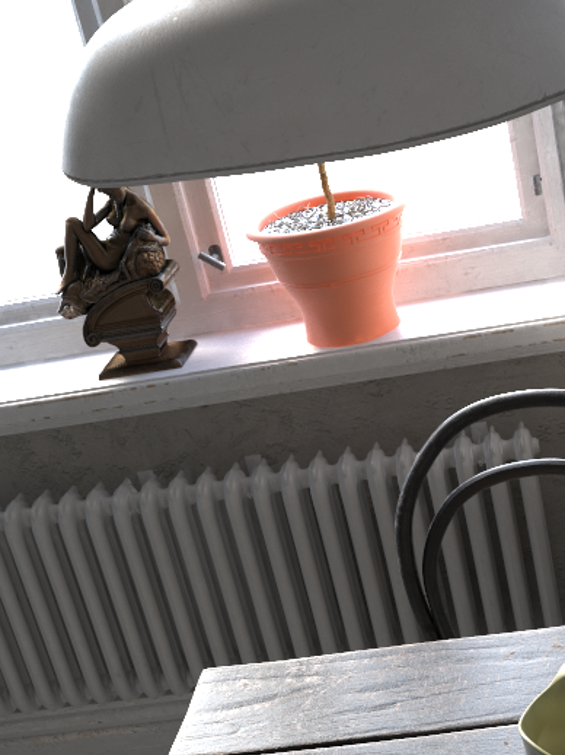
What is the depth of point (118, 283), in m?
2.086
